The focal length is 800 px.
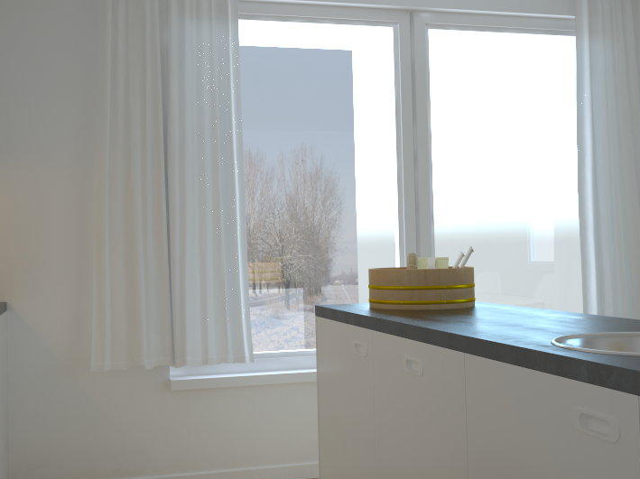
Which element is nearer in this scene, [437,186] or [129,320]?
[129,320]

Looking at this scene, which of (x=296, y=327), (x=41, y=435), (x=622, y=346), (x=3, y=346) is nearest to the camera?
(x=622, y=346)

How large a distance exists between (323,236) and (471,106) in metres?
1.14

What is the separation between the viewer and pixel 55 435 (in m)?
3.73

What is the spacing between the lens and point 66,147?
377 centimetres

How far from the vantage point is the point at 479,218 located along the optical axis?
4.52 meters

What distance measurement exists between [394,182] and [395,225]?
24 cm

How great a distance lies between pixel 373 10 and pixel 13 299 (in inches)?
94.1

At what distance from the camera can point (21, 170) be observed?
3.71m

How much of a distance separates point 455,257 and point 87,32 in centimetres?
228

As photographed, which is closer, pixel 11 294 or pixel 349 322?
pixel 349 322

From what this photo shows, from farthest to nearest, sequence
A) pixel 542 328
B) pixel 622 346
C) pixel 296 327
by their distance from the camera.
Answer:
pixel 296 327 → pixel 542 328 → pixel 622 346

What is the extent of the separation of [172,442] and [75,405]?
0.51 meters

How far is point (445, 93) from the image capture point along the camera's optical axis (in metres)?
4.48

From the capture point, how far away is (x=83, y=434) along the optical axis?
3773 millimetres

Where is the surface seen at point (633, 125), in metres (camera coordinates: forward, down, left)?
(4.63, -0.65, -1.77)

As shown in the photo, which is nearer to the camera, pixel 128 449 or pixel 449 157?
pixel 128 449

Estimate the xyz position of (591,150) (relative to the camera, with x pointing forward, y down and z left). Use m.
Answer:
(4.55, -0.50, -1.51)

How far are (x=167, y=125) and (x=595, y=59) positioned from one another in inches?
97.0

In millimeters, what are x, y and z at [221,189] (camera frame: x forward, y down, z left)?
(3905, -244, 485)

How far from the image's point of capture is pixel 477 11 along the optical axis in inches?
175

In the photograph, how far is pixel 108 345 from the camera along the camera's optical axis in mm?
3740

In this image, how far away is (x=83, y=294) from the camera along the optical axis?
3.78 m
